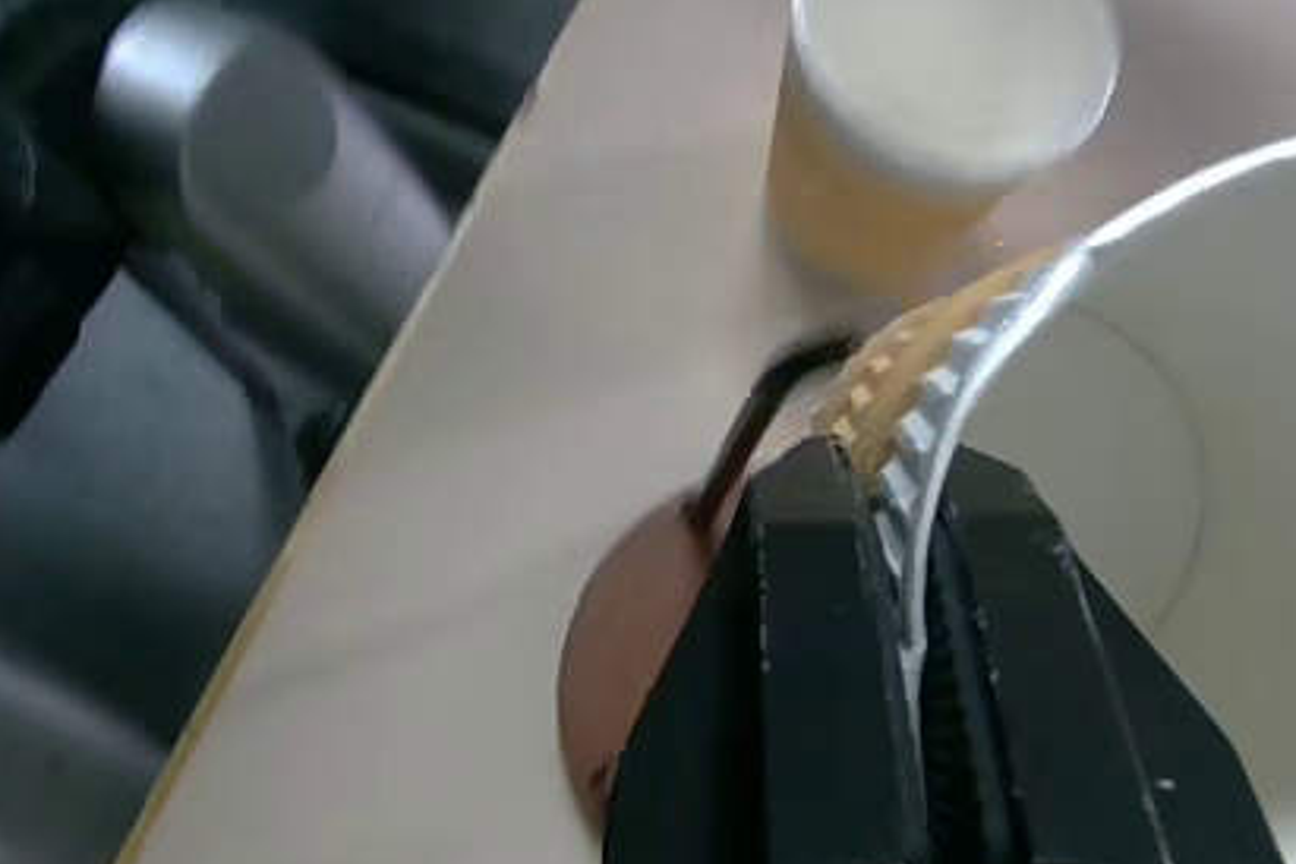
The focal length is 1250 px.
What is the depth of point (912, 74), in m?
0.273
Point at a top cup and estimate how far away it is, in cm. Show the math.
Pixel: (950, 48)
Endpoints: (787, 65), (1105, 109)
Size in the image = sqrt((1105 - 787)^2 + (109 - 65)^2) = 321 px
True size ≈ 6.9 cm
Distance = focal length * true size / size in the image = 1250 * 6.9 / 321 = 26.9 cm
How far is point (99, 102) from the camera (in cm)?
42.4
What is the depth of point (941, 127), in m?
0.266
